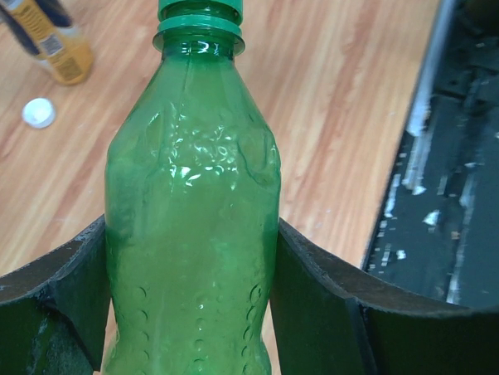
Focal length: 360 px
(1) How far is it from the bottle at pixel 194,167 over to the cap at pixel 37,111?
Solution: approximately 0.324 metres
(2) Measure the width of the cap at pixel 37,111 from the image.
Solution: approximately 0.032 metres
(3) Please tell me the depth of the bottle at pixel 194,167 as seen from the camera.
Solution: approximately 0.099 metres
